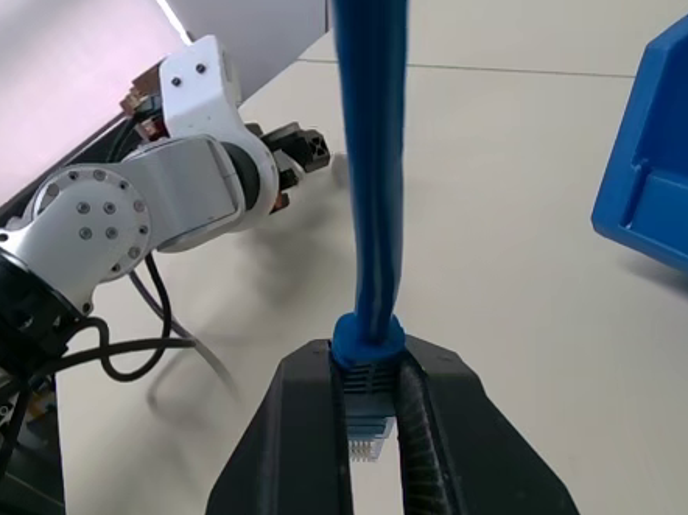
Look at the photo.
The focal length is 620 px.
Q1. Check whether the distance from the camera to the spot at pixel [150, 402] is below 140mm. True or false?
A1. false

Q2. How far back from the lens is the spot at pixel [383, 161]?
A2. around 67mm

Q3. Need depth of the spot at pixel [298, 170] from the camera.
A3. around 410mm

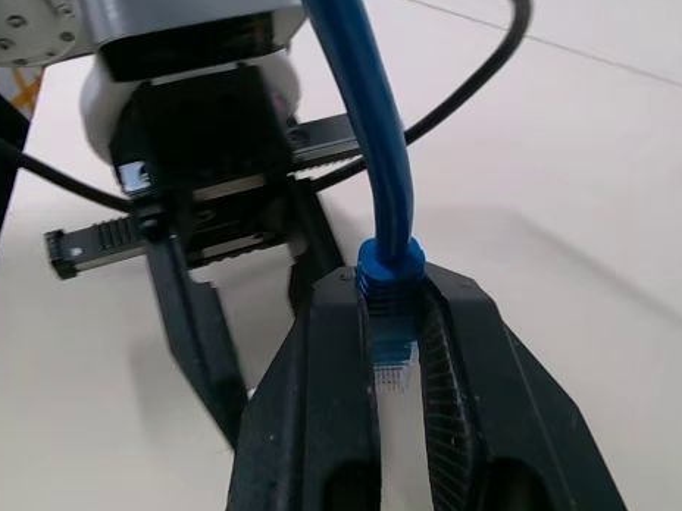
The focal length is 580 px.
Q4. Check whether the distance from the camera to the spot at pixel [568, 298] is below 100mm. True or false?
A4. false

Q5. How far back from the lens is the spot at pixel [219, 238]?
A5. around 174mm

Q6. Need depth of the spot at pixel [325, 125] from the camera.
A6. around 174mm

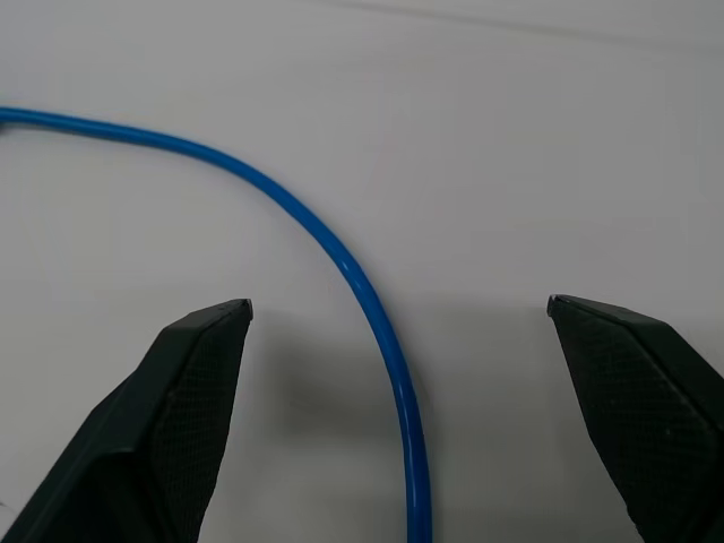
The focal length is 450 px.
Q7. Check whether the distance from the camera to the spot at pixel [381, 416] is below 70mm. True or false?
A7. false

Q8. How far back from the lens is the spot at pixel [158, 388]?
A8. around 63mm

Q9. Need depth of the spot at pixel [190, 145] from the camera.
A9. around 141mm

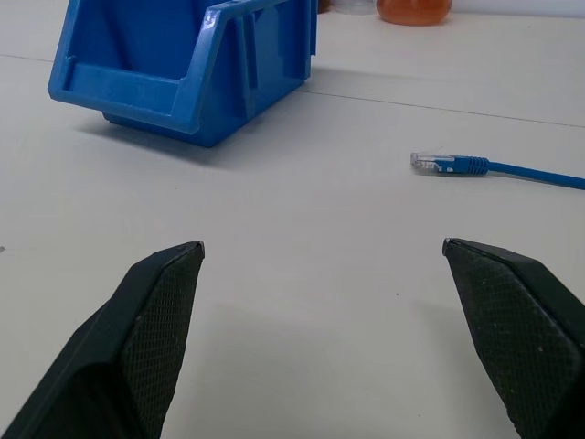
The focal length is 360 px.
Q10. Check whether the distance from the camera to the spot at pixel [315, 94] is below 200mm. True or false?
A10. false

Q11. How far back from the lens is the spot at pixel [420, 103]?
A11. around 269mm

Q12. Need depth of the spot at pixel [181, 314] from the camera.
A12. around 84mm

